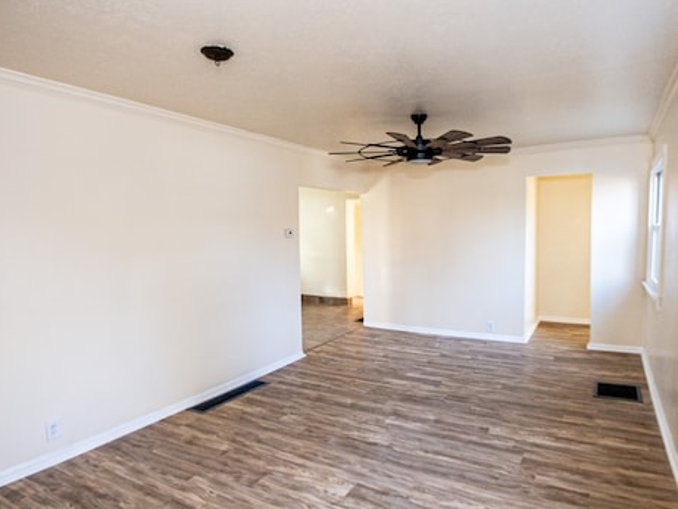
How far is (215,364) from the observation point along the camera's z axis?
4226mm

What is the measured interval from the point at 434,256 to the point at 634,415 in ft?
10.6

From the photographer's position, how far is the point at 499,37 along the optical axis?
7.28ft

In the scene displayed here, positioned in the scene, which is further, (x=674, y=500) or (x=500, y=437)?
(x=500, y=437)

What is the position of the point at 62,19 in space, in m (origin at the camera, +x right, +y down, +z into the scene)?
(-1.30, -1.11, 2.15)

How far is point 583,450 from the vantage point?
282cm

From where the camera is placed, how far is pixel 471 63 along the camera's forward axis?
2.59 m

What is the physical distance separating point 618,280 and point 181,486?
16.3 feet

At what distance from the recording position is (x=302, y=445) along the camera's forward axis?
314 cm

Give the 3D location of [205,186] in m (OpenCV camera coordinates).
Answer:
(-1.22, -0.63, 4.07)

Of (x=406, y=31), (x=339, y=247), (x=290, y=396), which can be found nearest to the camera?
(x=406, y=31)

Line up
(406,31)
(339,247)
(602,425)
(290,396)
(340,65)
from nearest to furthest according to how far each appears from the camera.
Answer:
(406,31) → (340,65) → (602,425) → (290,396) → (339,247)

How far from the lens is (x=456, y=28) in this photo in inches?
84.0

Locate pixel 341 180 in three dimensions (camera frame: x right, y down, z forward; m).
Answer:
(0.06, -1.01, 5.92)

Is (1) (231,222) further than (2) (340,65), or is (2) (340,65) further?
(1) (231,222)

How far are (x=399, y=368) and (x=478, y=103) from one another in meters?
2.85

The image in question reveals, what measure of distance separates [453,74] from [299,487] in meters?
2.76

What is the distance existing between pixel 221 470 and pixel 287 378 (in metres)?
1.72

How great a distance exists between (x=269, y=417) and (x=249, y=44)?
279 centimetres

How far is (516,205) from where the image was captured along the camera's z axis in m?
5.41

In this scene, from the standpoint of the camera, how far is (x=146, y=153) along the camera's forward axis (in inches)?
142

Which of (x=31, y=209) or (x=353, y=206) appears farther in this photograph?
(x=353, y=206)

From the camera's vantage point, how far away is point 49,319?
3045mm
